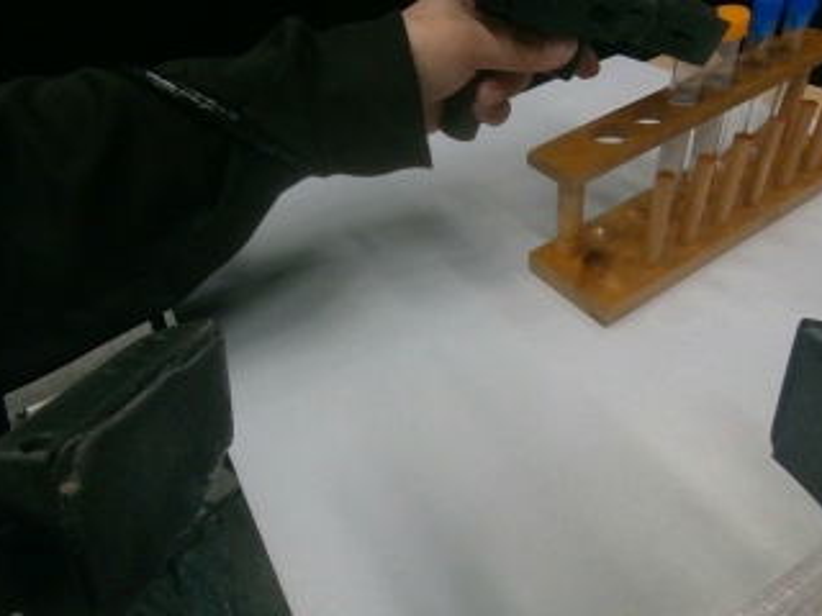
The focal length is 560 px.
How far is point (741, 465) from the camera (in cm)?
24.4
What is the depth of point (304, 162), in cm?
28.9
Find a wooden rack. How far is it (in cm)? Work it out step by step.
Pixel: (620, 255)
Opposite edges: (659, 92), (735, 244)
Size in the image = sqrt((735 - 659)**2 + (244 - 92)**2) = 170 px
True size ~ 10.2 cm
Distance from the camera = focal length * true size / size in the image = 560 * 10.2 / 170 = 33.6 cm
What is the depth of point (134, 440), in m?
0.063
